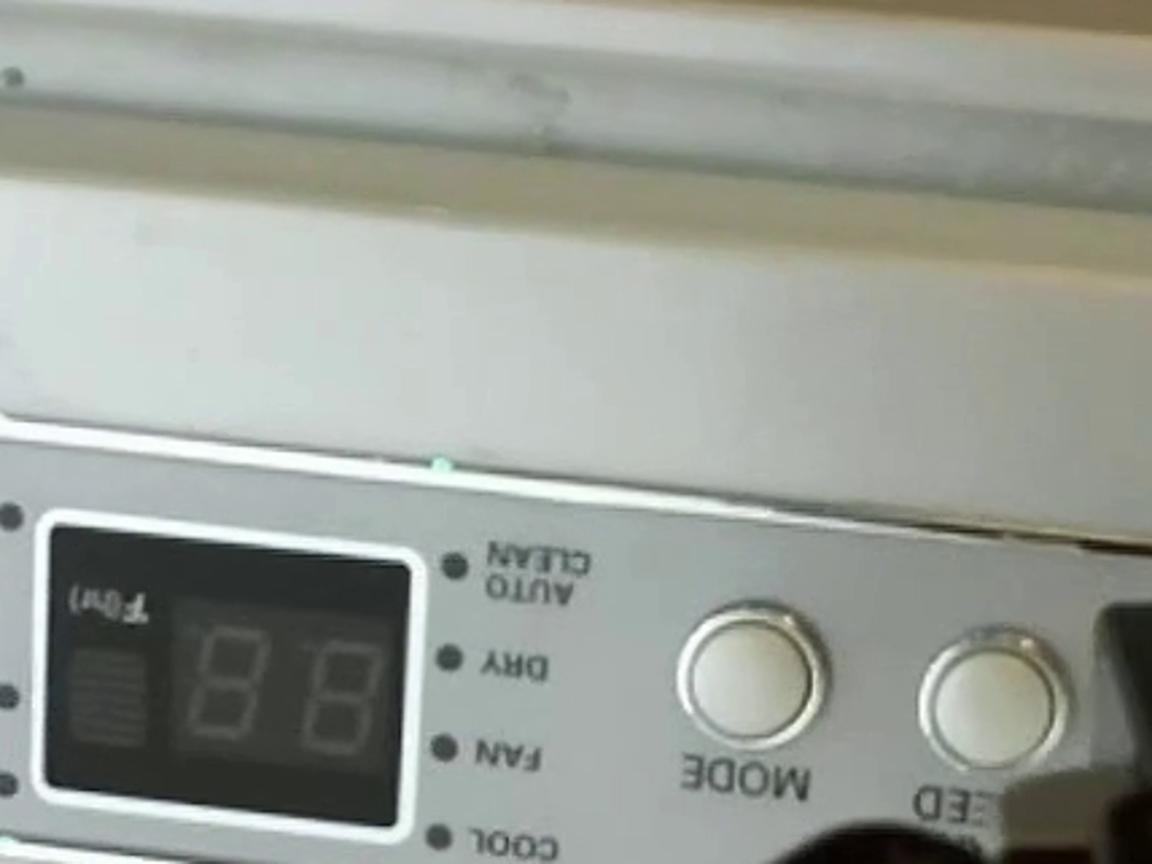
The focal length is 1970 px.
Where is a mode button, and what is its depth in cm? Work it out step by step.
Pixel: (752, 676)
Edge pixels: (676, 678), (827, 678)
Apparent size = 827 - 676 = 151 px
Real size ≈ 1.6 cm
Distance = focal length × real size / apparent size = 1970 × 1.6 / 151 = 20.9 cm
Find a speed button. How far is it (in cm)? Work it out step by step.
Pixel: (994, 701)
Edge pixels: (994, 631), (994, 771)
Apparent size = 771 - 631 = 140 px
Real size ≈ 1.5 cm
Distance = focal length × real size / apparent size = 1970 × 1.5 / 140 = 21.1 cm
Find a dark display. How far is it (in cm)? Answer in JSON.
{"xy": [230, 676], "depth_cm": 21.4}
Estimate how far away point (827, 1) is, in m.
0.210
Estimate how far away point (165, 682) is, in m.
0.215
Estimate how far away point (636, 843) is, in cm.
21.3
